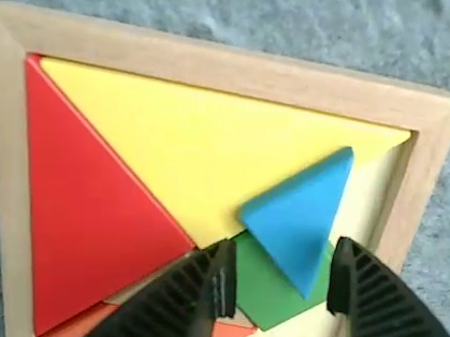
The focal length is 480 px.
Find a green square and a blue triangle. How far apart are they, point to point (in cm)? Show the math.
Green square: pixel (270, 299), depth ~ 15.7 cm
Blue triangle: pixel (291, 217), depth ~ 13.9 cm
Difference in the image plane ~ 3.0 cm
Depth difference = 15.7 - 13.9 = 1.8 cm
Total distance = sqrt(difference in the image plane**2 + depth difference**2) = sqrt(3.0**2 + 1.8**2) = 3.5 cm
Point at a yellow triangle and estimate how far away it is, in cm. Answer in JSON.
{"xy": [207, 149], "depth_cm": 13.5}
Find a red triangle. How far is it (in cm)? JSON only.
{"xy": [102, 233], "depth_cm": 14.9}
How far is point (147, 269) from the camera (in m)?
0.154
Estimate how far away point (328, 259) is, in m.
0.150
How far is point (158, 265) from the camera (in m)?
0.153
